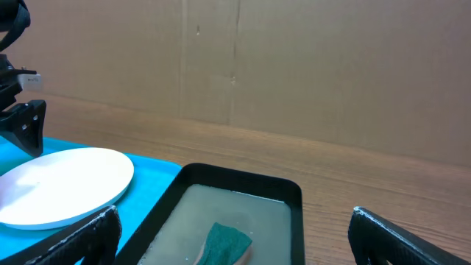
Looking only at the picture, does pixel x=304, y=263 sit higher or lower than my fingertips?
lower
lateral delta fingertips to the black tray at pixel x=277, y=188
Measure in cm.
6.7 centimeters to the right
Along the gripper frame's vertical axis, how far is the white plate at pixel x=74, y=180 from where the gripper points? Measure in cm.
16.1 centimeters down
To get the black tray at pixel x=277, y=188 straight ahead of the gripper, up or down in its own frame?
down
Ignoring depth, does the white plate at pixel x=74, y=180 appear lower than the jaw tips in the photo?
no
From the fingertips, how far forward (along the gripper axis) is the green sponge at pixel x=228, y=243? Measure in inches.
5.5 inches
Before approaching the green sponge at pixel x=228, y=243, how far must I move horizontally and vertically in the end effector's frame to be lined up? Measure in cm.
0.7 centimeters to the left and 17.7 centimeters down
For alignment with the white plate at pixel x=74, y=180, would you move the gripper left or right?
left
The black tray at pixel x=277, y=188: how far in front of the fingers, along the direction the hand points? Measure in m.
0.234 meters
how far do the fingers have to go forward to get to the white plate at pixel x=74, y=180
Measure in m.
0.243 meters
